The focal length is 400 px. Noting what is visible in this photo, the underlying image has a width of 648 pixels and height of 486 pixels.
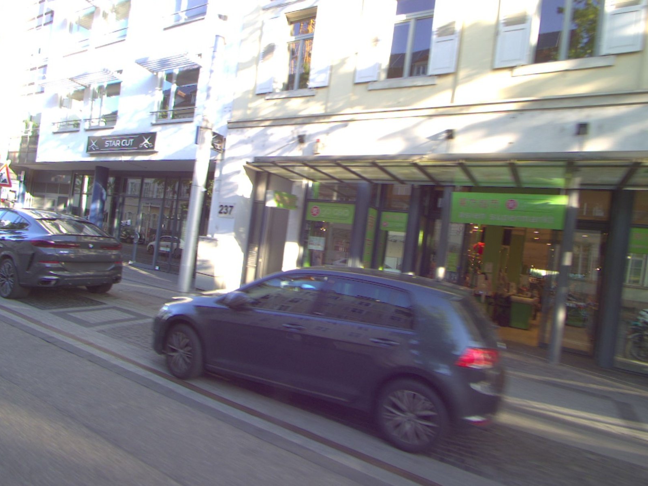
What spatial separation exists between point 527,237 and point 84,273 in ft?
54.3

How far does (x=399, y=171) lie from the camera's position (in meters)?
9.65

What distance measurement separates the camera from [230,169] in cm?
1108

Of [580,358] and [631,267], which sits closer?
[631,267]

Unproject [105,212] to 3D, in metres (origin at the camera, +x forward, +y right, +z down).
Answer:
(16.00, -8.88, -1.21)

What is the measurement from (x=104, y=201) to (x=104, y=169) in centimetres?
123

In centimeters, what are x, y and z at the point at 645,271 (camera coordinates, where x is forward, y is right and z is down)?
(2638, 2063, 179)

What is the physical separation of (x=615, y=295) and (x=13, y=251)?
11119 mm

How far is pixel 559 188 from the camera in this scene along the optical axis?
7367mm

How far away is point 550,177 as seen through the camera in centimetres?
757

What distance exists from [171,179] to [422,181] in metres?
9.51

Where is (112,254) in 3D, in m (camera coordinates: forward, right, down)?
(8.15, -4.40, 0.22)

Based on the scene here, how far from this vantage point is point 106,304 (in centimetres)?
793

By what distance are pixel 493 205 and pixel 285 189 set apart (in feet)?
17.3

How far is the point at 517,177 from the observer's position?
6.95 m

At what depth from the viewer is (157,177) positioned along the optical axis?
14838 millimetres

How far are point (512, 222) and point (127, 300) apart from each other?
8.07 metres

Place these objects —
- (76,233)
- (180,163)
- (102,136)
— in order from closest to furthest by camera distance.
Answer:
(76,233), (180,163), (102,136)

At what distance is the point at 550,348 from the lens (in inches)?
340

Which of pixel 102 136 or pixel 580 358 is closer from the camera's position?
pixel 580 358

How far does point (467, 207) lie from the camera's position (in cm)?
826

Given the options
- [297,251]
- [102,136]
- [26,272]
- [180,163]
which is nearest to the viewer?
[26,272]
